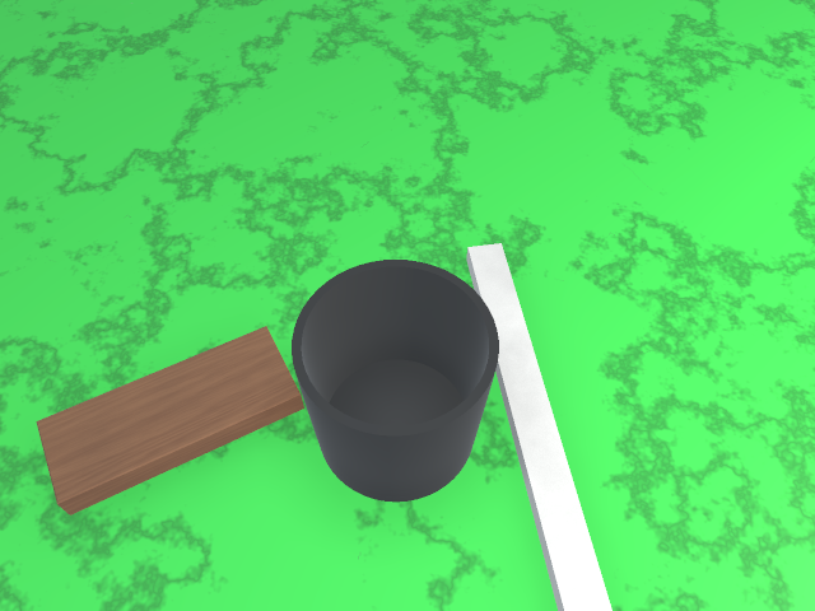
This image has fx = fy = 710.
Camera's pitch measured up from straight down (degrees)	35
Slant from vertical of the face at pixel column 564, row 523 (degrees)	90
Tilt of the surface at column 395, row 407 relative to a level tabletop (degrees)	0
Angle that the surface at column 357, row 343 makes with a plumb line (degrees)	2
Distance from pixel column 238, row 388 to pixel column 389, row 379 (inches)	4
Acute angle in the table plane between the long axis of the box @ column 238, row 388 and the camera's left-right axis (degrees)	28
